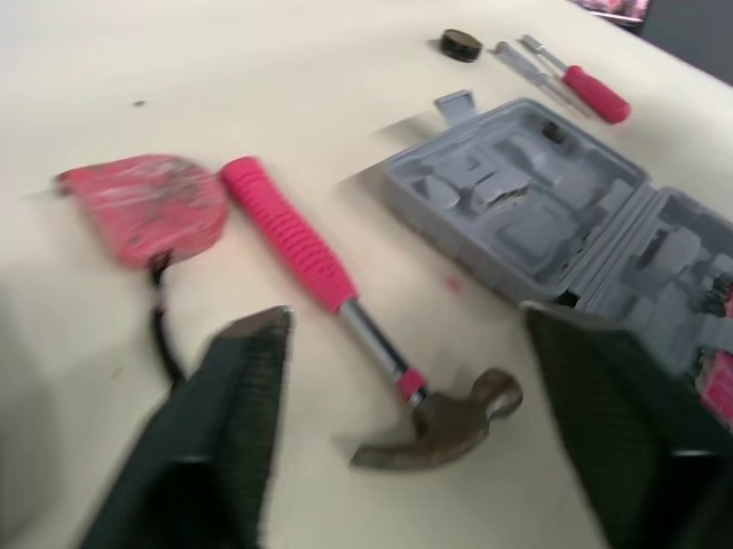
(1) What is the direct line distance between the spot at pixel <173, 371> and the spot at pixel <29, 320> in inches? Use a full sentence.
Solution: The straight-line distance between the spot at pixel <173, 371> and the spot at pixel <29, 320> is 2.0in.
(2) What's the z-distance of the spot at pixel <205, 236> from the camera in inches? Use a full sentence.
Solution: Judging by eye, the spot at pixel <205, 236> is 7.5in from the camera.
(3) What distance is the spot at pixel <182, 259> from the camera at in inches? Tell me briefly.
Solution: The spot at pixel <182, 259> sits 7.3in from the camera.
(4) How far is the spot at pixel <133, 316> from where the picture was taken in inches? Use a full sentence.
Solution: The spot at pixel <133, 316> has a depth from the camera of 6.4in.
